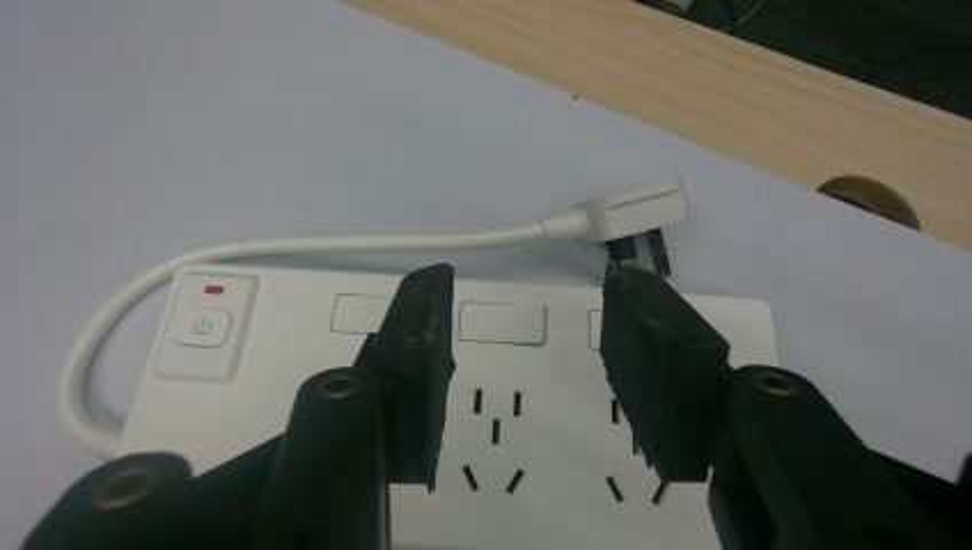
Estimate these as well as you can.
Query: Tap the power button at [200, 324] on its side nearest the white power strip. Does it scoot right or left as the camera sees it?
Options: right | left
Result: left
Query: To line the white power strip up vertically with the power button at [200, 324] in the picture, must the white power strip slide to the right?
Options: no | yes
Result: no
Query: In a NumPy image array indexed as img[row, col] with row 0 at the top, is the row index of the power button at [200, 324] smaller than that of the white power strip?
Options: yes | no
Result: yes
